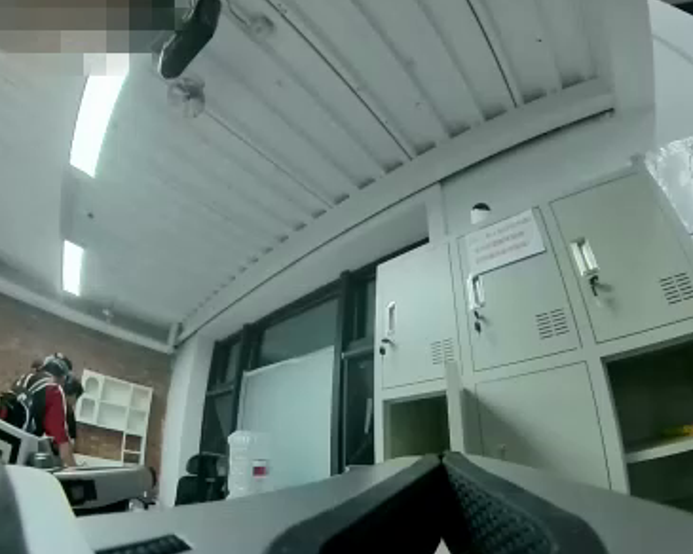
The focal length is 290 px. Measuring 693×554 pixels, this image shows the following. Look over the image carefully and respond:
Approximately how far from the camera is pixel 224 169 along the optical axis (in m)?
2.078

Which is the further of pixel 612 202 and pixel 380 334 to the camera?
pixel 380 334

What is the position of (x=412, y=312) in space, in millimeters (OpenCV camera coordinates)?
(196, 105, 844)

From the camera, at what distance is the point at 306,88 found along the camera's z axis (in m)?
1.553

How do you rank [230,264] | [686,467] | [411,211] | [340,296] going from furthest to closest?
[230,264] > [340,296] > [411,211] > [686,467]

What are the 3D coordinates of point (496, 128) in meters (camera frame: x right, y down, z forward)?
(0.820, -0.918, 1.463)

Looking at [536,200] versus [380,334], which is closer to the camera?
[536,200]

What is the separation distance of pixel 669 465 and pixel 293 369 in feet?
8.573

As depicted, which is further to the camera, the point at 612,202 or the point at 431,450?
the point at 431,450

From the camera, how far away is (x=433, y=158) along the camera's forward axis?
1.733 meters

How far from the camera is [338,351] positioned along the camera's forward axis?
2.071m

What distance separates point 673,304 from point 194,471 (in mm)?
3010

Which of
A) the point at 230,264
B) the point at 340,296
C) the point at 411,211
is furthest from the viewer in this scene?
the point at 230,264

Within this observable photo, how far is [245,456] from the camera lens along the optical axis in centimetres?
161.8

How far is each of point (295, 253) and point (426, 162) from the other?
1.288m

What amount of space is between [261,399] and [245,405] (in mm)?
323

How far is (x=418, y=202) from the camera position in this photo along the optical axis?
178.6 cm

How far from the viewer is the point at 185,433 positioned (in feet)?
10.706

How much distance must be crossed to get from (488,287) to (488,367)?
0.217m

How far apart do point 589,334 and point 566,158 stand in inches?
47.03

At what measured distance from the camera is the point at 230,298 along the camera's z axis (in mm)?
3224

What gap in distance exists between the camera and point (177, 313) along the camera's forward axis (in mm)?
4080

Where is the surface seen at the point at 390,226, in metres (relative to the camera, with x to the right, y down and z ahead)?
(0.292, -0.354, 1.999)
